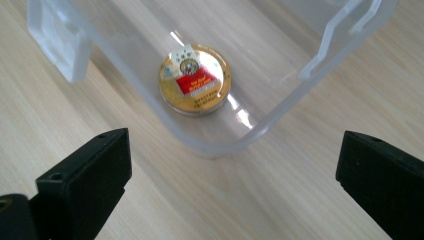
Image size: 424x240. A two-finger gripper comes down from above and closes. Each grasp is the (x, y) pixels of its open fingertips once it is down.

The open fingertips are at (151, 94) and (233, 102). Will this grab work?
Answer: Yes

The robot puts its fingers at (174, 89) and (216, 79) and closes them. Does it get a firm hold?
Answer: No

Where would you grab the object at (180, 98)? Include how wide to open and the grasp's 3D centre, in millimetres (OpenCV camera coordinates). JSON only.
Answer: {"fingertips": [[151, 83], [237, 81]], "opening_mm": 90, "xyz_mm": [-17, -40, 227]}

